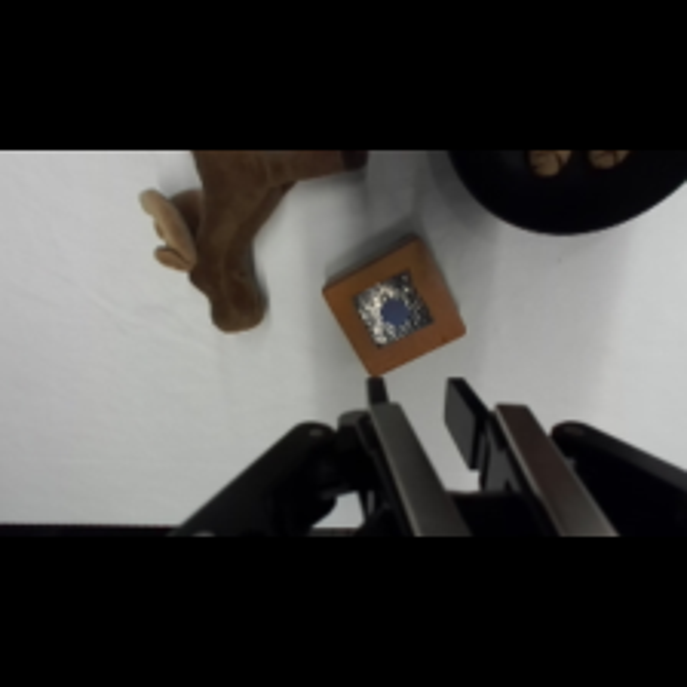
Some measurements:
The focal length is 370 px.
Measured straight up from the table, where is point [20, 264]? roughly 0.0 centimeters
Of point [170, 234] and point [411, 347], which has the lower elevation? point [411, 347]
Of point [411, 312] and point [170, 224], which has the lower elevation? point [411, 312]
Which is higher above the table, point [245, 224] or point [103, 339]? point [245, 224]
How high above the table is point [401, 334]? roughly 3.6 centimeters
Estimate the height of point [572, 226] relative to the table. roughly 5.4 centimeters
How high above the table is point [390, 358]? roughly 3.5 centimeters
